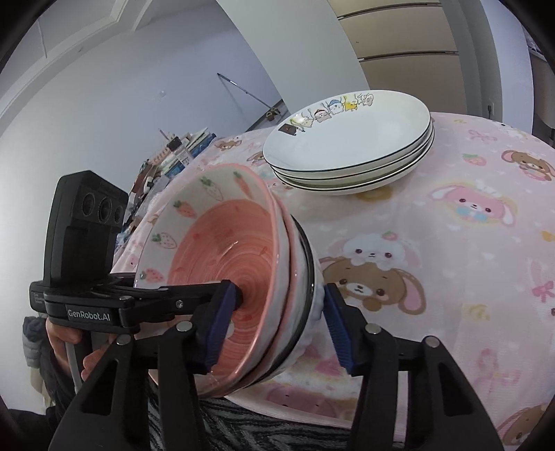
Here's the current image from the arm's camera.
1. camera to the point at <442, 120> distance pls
The depth is 20.1 centimeters.
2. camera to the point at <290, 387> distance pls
The depth is 11.7 centimeters.
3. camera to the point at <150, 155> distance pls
The depth is 199.9 centimeters.
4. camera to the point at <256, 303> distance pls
The depth is 12.8 centimeters.
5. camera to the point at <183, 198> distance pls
The depth is 14.4 centimeters.
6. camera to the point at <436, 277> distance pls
The depth is 11.4 centimeters.
